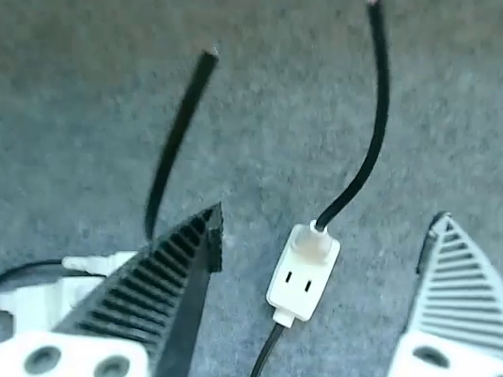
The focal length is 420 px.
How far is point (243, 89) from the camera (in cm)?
30.1
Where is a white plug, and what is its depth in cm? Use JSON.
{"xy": [308, 258], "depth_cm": 24.4}
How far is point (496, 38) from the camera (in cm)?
28.6
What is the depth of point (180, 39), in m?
0.32
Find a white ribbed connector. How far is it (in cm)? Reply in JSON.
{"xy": [103, 265], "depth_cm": 26.2}
